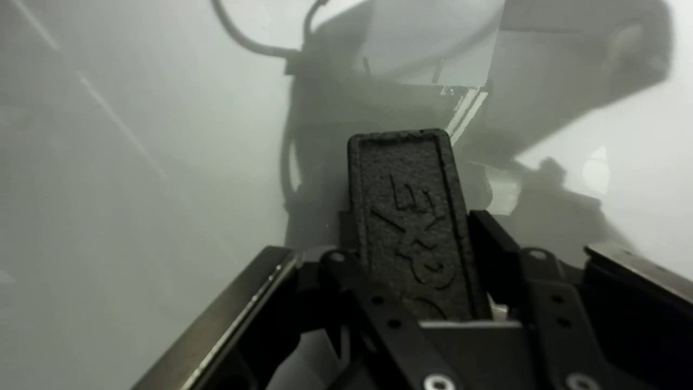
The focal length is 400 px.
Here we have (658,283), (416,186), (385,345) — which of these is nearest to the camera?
(385,345)

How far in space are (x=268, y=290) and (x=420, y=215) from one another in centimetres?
8.2

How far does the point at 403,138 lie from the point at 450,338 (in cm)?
11.2

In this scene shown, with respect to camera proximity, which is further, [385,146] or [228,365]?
[385,146]

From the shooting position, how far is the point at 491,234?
14.4 centimetres

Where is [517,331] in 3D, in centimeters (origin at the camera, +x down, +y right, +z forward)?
(3.2, 4.0, 9.3)

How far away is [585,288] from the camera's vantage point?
4.65 inches

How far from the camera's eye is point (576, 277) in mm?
123

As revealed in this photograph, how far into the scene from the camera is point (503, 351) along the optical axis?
0.087 meters

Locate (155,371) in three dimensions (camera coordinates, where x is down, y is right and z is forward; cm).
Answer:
(3.5, -3.8, 7.9)

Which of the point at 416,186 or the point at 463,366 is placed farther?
the point at 416,186

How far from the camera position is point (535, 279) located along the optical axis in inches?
4.17

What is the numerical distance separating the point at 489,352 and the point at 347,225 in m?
0.074

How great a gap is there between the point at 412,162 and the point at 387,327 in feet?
0.351

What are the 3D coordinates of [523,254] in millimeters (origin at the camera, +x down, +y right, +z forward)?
(18, 56, 125)

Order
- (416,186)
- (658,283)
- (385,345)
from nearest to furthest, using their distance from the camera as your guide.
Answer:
1. (385,345)
2. (658,283)
3. (416,186)

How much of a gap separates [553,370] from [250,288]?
0.071 meters

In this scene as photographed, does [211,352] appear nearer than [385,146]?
Yes

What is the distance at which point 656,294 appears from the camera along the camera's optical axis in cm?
10.4

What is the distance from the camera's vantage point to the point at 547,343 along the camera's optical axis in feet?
0.255

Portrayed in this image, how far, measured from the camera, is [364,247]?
0.492 feet

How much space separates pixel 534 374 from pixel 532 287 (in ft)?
0.085

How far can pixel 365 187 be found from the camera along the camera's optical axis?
175 millimetres
